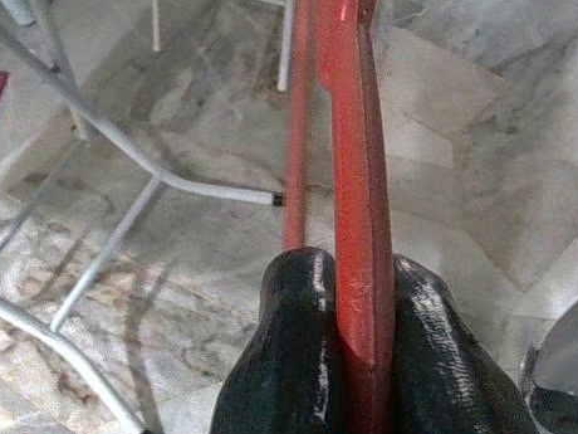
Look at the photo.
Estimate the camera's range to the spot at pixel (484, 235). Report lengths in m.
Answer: 0.895
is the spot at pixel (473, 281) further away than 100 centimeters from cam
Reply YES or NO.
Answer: NO
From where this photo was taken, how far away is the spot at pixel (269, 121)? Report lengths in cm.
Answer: 113.6
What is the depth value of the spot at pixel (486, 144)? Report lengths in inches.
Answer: 39.3
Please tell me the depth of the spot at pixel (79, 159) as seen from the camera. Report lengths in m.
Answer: 1.191
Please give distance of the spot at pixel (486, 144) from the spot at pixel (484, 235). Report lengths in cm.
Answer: 20.9
